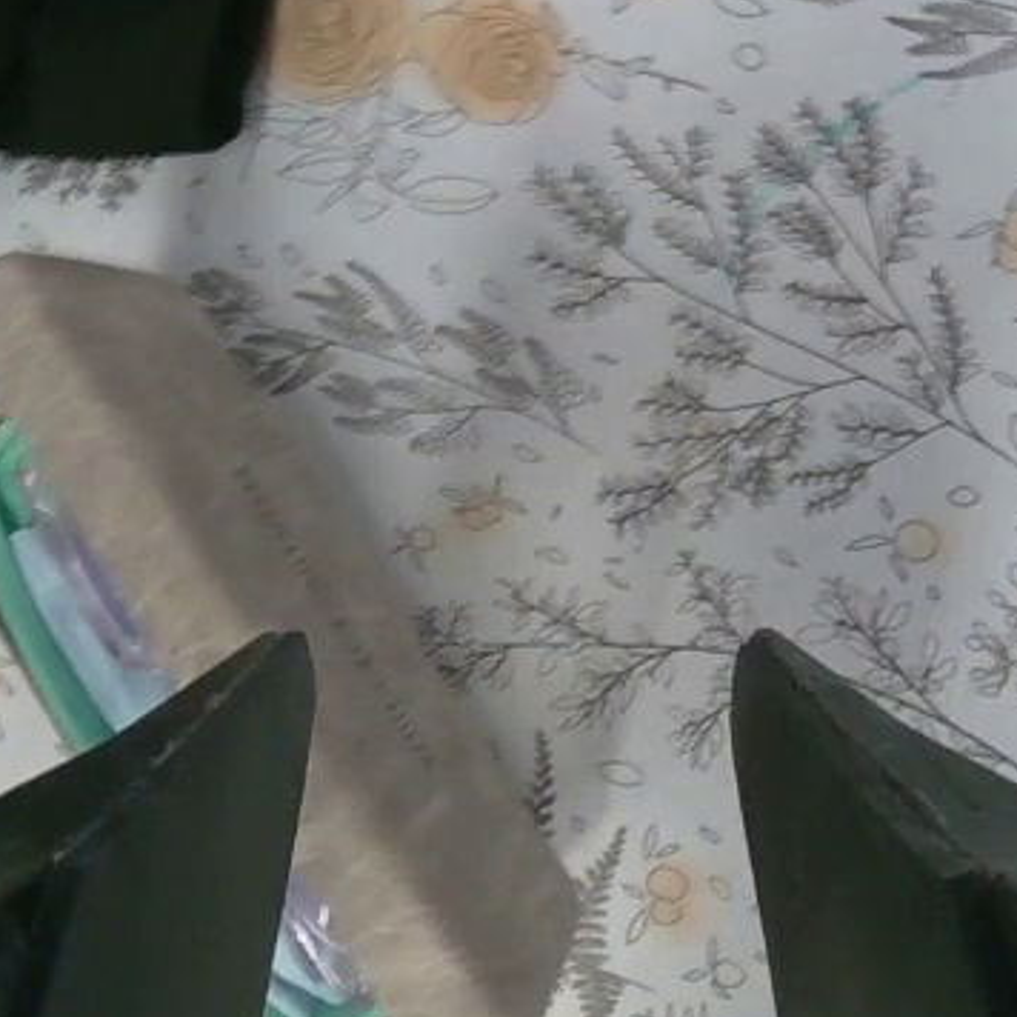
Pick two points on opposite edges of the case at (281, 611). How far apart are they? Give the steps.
Actual span ≈ 15.7 cm
Endpoints: (53, 256), (541, 1015)
Apparent span = √((541 - 53)² + (1015 - 256)²) = 902 px
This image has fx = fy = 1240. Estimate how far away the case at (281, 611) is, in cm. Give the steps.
Depth = focal length × actual span / apparent span = 1240 × 15.7 / 902 = 21.6 cm
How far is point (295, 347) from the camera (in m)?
0.28
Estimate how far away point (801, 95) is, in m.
0.27
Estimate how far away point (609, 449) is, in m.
0.27
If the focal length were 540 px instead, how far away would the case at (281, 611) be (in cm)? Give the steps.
Depth = focal length × actual span / apparent span = 540 × 15.7 / 902 = 9.4 cm
